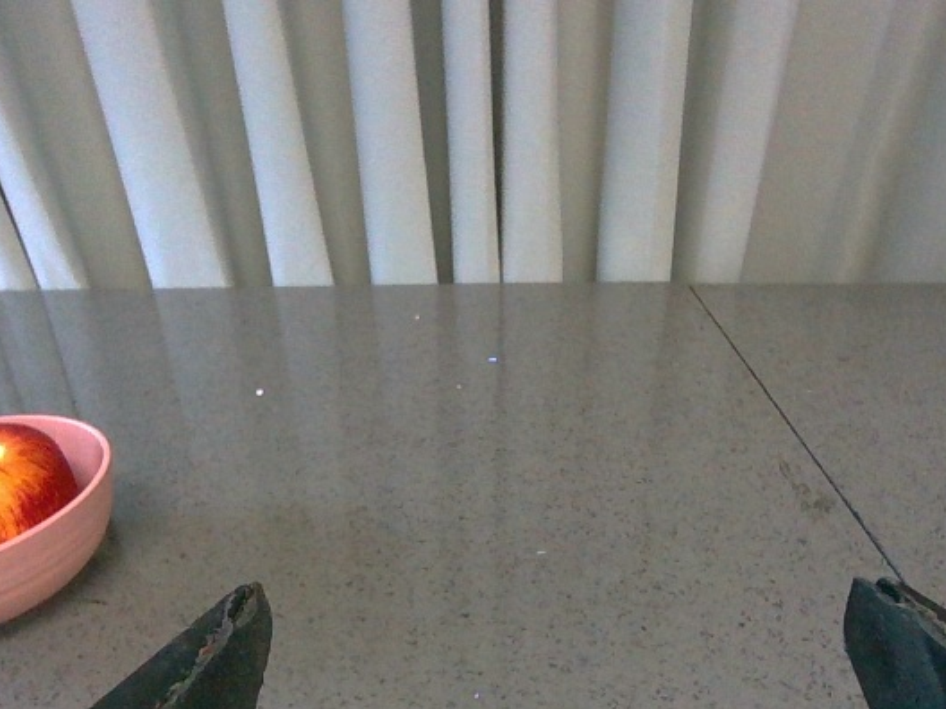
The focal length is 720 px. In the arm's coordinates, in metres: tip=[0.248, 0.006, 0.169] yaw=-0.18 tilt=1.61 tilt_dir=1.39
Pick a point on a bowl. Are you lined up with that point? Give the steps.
Bowl: at (11, 564)
Spot straight below the gripper: below the picture
Offset right in the picture: about -0.205 m
Offset up in the picture: about 0.156 m
Picture right, in the arm's axes = (cos(yaw), sin(yaw)) = (cos(-0.18), sin(-0.18)) = (0.984, -0.179)
Picture up, in the arm's axes = (-sin(yaw), cos(yaw)) = (0.179, 0.984)
Move = offset right * picture right + offset up * picture up = -0.205 * (0.984, -0.179) + 0.156 * (0.179, 0.984) = (-0.174, 0.190) m
Target = tip + move = (0.248, 0.006) + (-0.174, 0.190) = (0.074, 0.196) m
Length of the move = sqrt((-0.174)^2 + 0.190^2) = 0.258 m
Lined up (within 0.02 m)? 0.258 >= 0.02, so no
